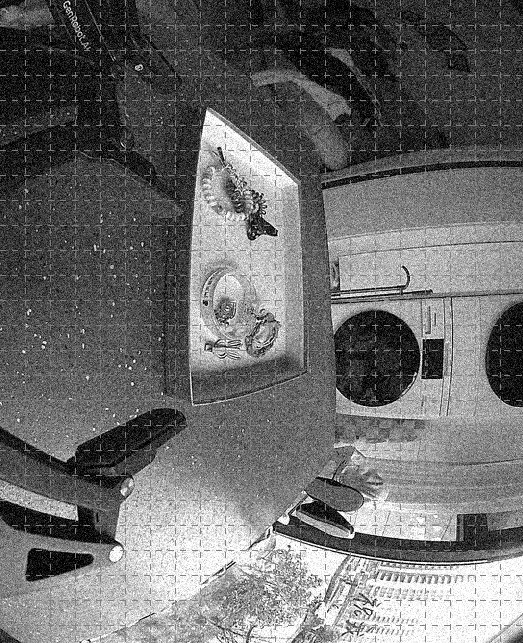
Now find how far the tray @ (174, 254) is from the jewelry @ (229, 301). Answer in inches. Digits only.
3.6
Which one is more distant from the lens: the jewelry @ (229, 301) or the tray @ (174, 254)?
jewelry
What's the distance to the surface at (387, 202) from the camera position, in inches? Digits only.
38.3
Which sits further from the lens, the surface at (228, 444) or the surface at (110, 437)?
surface at (228, 444)
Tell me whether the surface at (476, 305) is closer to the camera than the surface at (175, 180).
No
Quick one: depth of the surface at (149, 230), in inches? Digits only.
8.2
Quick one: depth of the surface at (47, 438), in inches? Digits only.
5.0
